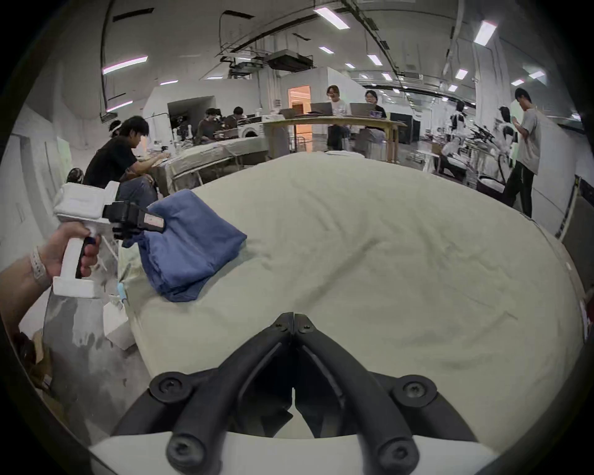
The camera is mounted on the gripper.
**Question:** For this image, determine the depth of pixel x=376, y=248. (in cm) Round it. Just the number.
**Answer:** 29

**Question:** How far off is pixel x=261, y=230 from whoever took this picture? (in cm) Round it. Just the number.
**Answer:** 36

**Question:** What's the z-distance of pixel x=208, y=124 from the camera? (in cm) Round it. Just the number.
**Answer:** 276

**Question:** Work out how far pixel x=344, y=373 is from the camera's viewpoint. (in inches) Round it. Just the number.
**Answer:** 2

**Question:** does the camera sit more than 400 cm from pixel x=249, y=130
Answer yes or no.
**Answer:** no

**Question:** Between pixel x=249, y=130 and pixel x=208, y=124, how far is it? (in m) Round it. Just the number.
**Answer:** 1.36

